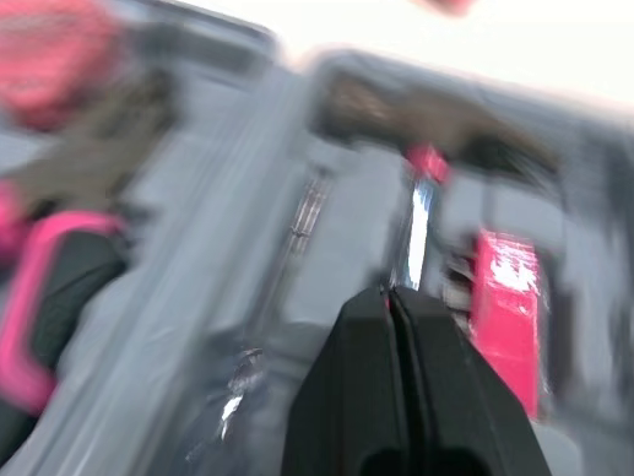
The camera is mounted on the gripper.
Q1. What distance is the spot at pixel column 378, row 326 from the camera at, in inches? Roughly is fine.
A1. 3 in

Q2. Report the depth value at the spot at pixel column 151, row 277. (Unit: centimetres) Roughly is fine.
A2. 11 cm

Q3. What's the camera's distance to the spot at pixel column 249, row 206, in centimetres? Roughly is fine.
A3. 12 cm

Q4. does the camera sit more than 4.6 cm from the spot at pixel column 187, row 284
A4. yes

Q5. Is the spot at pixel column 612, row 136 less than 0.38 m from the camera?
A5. yes

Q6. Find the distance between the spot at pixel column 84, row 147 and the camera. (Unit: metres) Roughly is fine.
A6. 0.13 m

